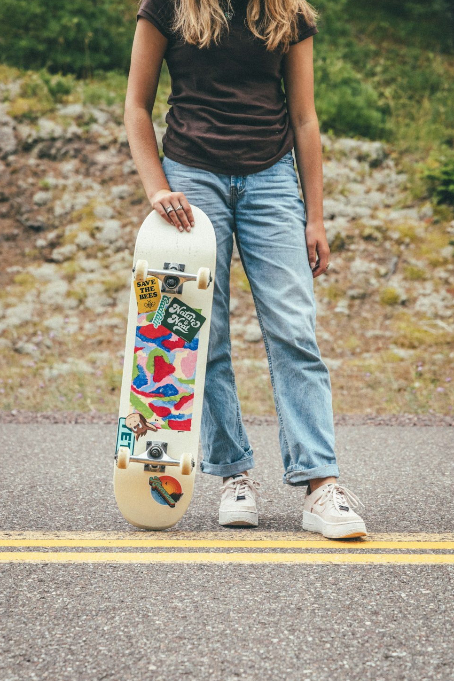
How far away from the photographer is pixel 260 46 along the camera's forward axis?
7.07 feet

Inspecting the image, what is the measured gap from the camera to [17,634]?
1.47 m

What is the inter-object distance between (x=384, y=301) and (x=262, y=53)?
524 cm

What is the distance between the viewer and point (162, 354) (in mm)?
2116

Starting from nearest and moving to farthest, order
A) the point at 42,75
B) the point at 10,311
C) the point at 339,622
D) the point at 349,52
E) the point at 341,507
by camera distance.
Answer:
1. the point at 339,622
2. the point at 341,507
3. the point at 10,311
4. the point at 42,75
5. the point at 349,52

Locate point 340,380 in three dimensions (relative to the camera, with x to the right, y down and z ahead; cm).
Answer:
(100, 35, 593)

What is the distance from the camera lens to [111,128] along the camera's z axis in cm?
844

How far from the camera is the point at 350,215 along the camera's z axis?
7.88 metres

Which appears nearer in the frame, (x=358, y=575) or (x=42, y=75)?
(x=358, y=575)

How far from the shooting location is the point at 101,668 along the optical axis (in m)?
1.34

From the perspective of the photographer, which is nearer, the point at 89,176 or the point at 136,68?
the point at 136,68

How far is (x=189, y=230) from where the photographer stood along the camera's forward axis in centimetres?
212

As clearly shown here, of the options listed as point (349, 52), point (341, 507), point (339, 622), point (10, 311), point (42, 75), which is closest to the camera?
point (339, 622)

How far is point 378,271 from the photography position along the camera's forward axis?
740 centimetres

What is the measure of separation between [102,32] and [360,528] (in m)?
8.77

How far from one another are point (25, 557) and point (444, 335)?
215 inches

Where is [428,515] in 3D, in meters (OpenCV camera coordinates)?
(0.69, 0.60, 2.31)

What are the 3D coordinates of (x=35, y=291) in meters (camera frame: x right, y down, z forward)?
(-2.04, -0.53, 7.21)

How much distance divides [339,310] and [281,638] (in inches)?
229

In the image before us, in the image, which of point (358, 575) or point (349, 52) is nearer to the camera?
point (358, 575)

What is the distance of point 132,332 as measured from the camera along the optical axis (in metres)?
2.12

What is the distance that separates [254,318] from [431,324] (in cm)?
179

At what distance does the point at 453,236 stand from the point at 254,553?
642cm
